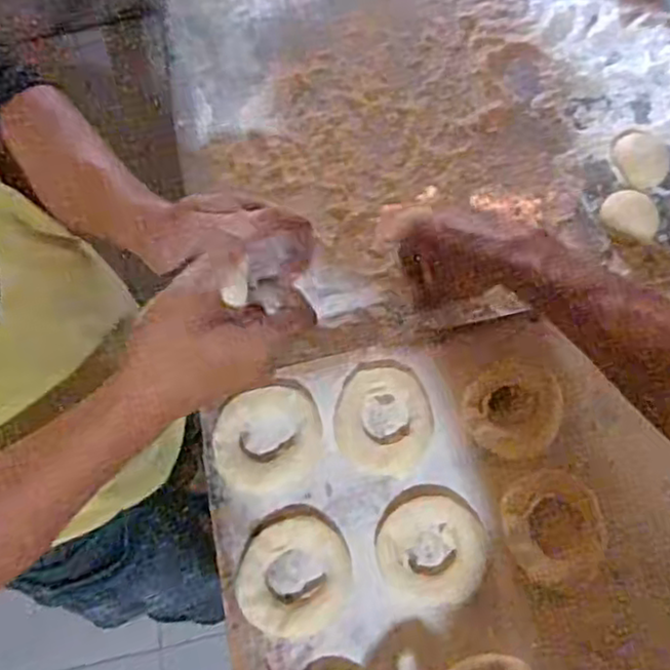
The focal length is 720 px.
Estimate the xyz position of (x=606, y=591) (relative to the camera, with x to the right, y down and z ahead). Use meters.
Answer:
(0.194, 0.183, 0.490)

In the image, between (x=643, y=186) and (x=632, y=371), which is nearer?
(x=632, y=371)

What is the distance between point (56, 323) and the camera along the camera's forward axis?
0.554m

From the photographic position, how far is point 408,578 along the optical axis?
1.649ft

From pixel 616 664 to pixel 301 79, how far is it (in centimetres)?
63.5

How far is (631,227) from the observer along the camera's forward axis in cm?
67.8

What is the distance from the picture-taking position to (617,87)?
0.742 m

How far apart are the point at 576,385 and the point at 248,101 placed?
0.476 metres

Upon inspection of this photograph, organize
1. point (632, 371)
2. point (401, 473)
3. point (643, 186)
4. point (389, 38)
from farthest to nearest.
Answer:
point (389, 38), point (643, 186), point (401, 473), point (632, 371)

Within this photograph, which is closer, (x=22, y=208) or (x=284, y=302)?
(x=284, y=302)

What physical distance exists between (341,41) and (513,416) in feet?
1.597

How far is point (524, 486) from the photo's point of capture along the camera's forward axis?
0.510 m

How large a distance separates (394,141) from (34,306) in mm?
388

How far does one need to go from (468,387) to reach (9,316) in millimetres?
330

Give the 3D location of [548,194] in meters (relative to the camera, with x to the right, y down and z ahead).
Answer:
(0.214, -0.140, 0.701)

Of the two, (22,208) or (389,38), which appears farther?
(389,38)

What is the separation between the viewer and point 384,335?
667mm

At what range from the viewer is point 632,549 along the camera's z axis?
1.635ft

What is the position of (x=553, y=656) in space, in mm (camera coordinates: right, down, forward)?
(149, 219, 472)

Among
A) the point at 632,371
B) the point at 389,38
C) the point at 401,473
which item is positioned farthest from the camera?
the point at 389,38

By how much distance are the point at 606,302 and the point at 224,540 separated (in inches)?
12.65

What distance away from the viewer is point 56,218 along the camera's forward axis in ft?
1.932

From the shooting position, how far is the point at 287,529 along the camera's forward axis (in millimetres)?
521
